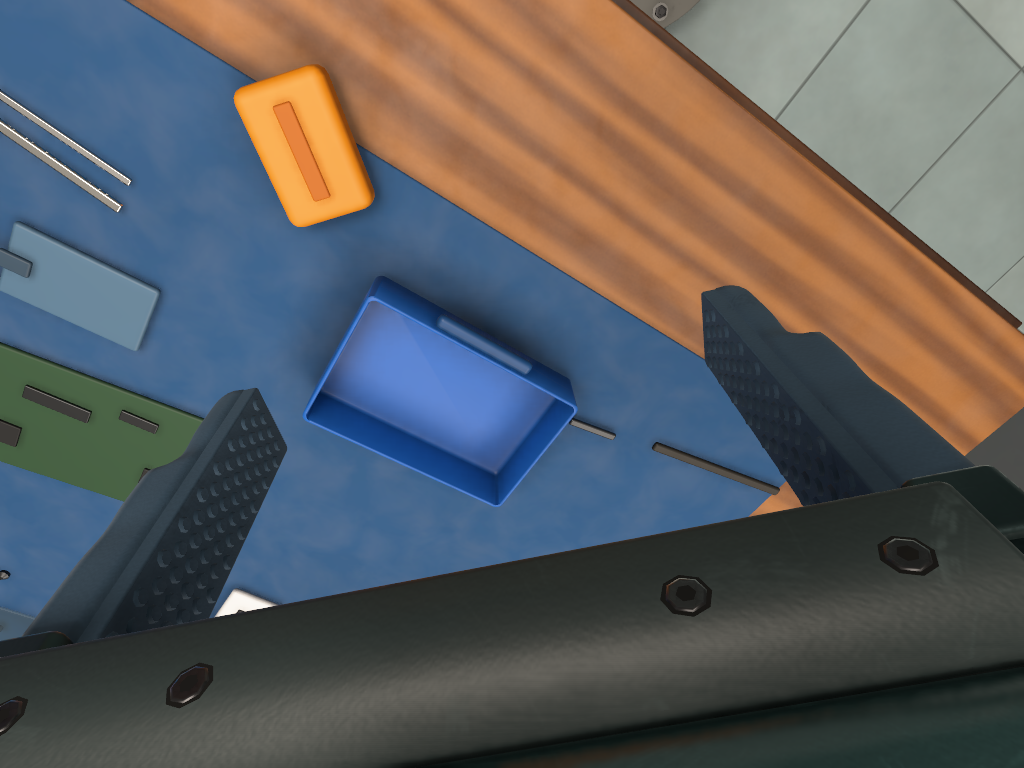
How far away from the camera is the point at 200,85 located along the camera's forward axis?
1.265 feet

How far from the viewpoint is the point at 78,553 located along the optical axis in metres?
0.579

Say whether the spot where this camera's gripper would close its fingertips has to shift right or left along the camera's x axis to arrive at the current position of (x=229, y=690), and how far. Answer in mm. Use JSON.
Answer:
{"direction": "left", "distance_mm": 20}

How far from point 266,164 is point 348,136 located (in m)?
0.056

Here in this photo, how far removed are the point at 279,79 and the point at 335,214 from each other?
0.084 metres

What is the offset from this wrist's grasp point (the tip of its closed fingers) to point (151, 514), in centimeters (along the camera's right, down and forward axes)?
(-5.9, 2.7, -4.1)

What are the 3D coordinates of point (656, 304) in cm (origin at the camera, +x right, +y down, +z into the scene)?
(11.5, -6.3, 47.9)

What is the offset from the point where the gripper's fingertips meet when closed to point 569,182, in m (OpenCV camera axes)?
(0.048, -0.141, 0.276)

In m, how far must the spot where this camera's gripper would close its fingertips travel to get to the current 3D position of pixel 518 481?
0.359

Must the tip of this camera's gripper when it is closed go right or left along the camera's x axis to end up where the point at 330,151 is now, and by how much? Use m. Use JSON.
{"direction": "left", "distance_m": 0.108}

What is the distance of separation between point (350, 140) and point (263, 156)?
56mm

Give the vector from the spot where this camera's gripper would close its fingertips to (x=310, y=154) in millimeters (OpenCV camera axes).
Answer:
(-120, -143, 229)

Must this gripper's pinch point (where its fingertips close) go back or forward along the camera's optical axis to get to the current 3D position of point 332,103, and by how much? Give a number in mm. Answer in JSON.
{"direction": "forward", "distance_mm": 222}

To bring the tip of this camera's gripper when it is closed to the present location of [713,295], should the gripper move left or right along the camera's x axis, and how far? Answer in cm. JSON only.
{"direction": "right", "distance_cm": 5.4}

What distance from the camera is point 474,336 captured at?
43.6 centimetres

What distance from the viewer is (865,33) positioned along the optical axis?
104.5 cm

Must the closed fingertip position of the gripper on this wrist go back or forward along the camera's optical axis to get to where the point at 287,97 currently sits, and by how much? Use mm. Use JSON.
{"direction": "forward", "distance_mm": 215}

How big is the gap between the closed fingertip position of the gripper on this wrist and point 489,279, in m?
0.316

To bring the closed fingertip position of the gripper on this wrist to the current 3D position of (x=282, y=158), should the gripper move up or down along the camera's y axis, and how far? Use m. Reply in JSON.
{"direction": "up", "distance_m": 0.142}

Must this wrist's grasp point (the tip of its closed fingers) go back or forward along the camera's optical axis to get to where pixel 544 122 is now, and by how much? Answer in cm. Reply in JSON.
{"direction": "forward", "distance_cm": 25.6}
